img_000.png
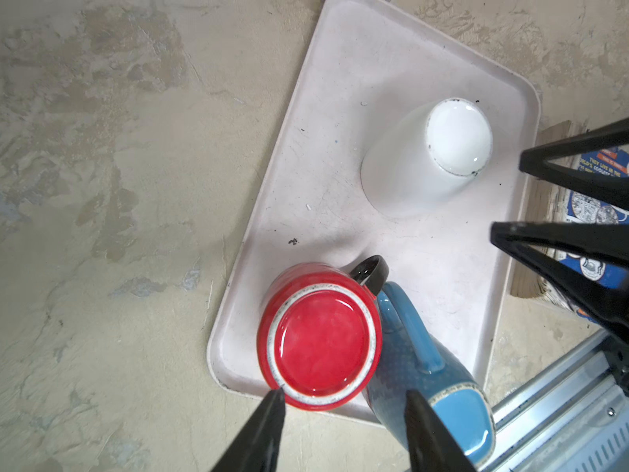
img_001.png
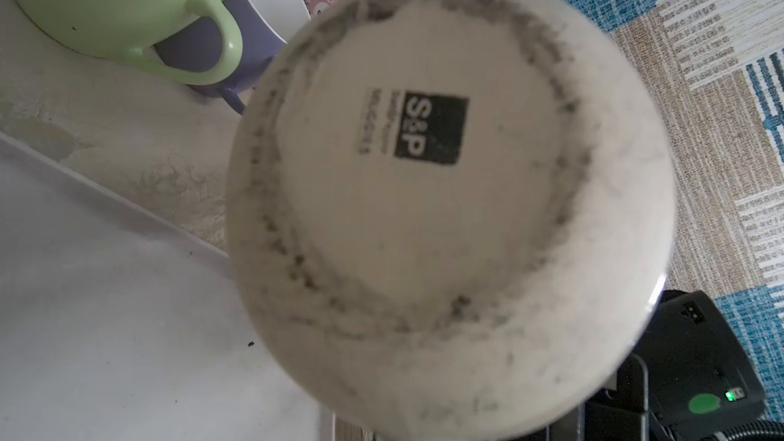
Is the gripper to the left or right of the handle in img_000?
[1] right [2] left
[2]
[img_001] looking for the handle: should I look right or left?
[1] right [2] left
[2]
